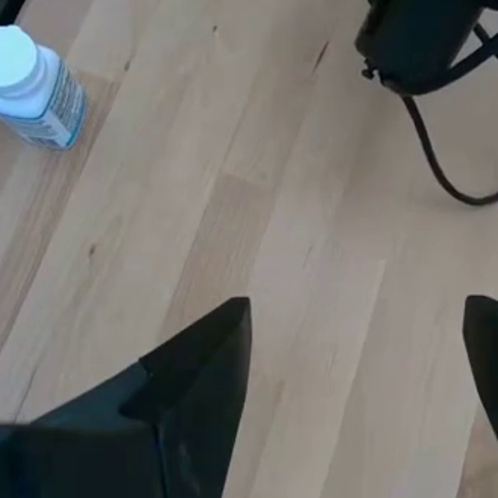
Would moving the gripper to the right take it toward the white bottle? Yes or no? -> no
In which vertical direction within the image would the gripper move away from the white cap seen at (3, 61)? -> down
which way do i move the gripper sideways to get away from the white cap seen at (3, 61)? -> right
